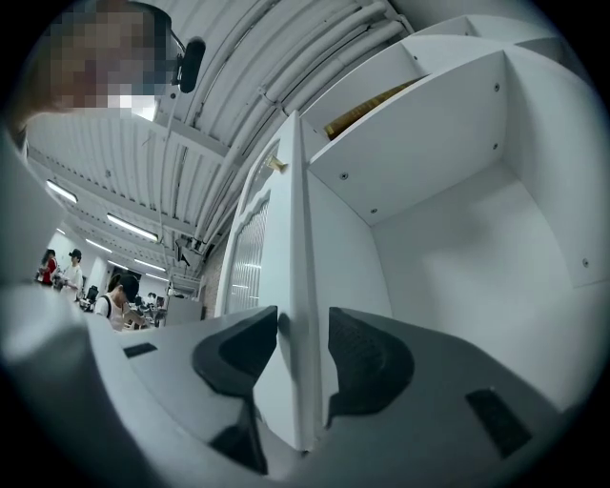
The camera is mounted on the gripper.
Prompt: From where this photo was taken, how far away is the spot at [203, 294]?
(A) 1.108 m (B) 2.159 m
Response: B

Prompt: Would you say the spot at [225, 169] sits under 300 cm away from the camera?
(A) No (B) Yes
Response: B

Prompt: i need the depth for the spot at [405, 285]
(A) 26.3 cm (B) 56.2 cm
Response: A

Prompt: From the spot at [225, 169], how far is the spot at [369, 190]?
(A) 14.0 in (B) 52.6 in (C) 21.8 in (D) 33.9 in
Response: B

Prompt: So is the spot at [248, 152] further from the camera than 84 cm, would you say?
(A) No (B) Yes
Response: B

